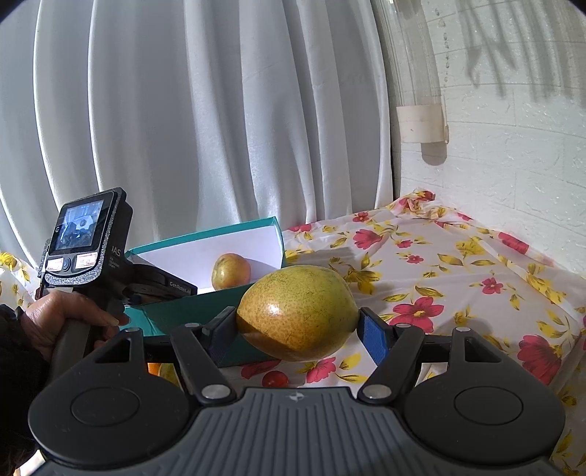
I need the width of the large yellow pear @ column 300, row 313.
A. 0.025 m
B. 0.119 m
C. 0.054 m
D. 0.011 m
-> C. 0.054 m
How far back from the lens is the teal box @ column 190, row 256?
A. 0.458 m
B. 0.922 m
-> A. 0.458 m
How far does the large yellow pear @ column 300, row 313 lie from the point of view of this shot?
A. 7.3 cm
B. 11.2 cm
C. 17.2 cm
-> B. 11.2 cm
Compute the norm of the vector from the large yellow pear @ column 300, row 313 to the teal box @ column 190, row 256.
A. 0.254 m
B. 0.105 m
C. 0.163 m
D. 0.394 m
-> D. 0.394 m
